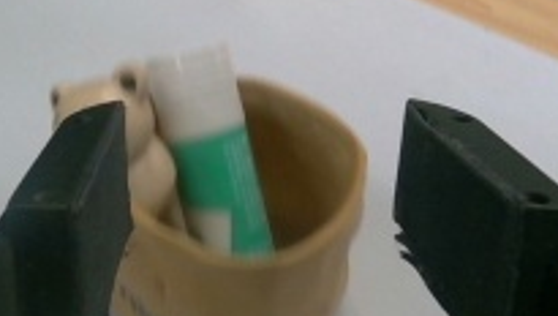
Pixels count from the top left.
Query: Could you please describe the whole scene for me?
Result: A tan, cup-like container with a small animal figure on its rim stands on a pale surface, with a green-and-white tube inside it. Two dark gripper fingers reach in from the left and right edges. A strip of light wood-coloured surface is visible in the top right corner.
Query: Give me the depth of the green-and-white tube at pixel <213, 148>. Give it in cm.
Result: Roughly 16.9 centimeters.
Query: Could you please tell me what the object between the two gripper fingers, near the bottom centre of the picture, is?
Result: It is a tan cup-like container.
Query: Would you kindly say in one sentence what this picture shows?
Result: A tan container with a small animal figure on its rim holds a green-and-white tube, with dark gripper fingers on either side.
Query: What's the range from the camera to the spot at pixel <14, 39>, in cm?
Result: It's about 33.5 centimeters away.
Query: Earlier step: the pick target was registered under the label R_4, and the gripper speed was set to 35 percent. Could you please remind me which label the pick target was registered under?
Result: R_4
Query: Does the spot at pixel <197, 129> lie farther from the camera than the spot at pixel <91, 25>?
Result: No.
